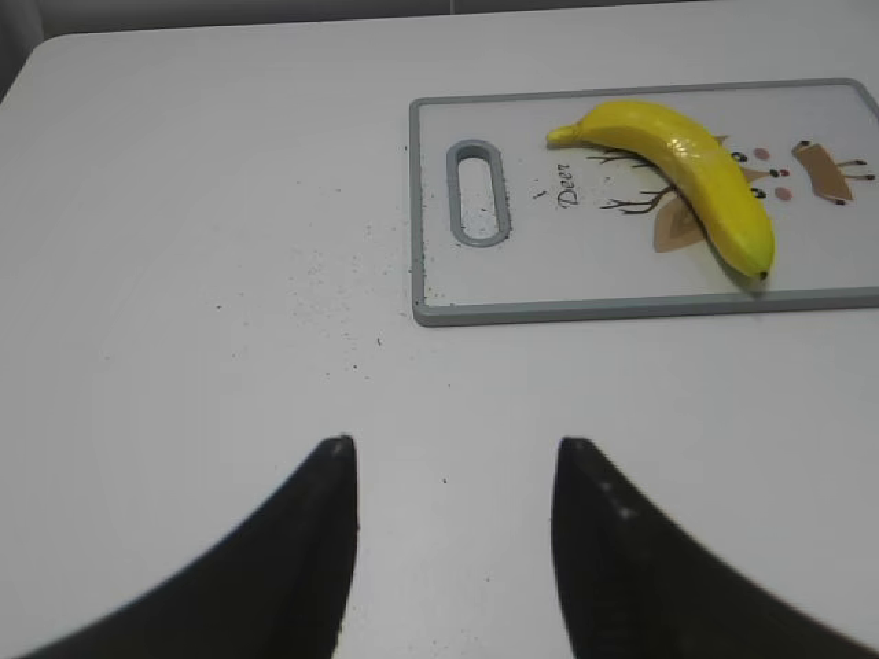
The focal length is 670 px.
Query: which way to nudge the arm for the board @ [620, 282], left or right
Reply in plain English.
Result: To bring the tool in line with the board @ [620, 282], nudge it right.
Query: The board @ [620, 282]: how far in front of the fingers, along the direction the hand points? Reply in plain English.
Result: In the pointing direction, the distance still to close between the jaws and the board @ [620, 282] is 29.3 centimetres.
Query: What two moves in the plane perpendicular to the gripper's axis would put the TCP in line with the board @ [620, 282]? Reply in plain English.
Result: In the gripper frame, pointing the fingers straight at the board @ [620, 282] calls for a shift of 10.4 centimetres to the right and 5.7 centimetres down.
